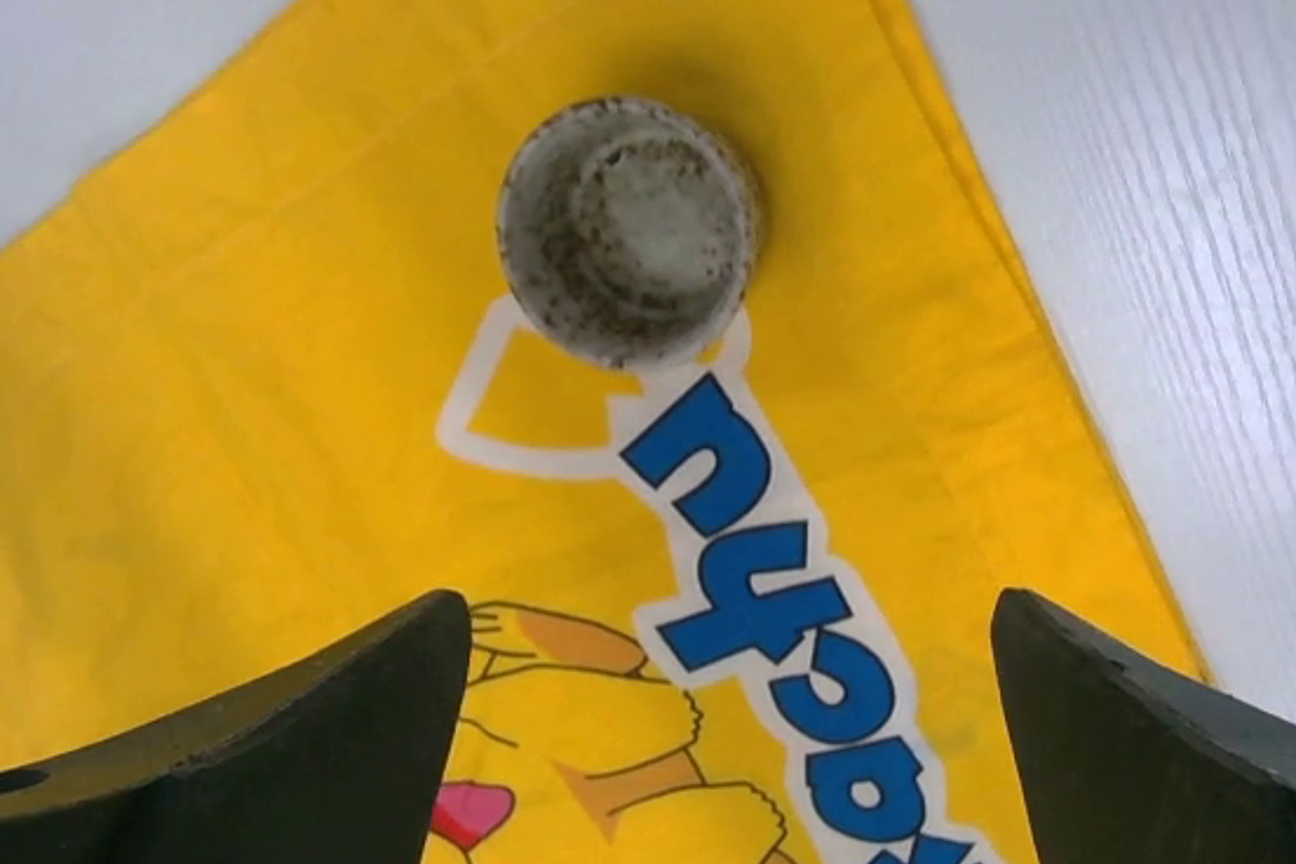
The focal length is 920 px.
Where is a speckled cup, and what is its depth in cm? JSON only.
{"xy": [628, 212], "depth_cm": 27.4}
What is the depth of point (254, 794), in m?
0.083
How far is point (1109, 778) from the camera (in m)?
0.103
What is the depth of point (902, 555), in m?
0.299
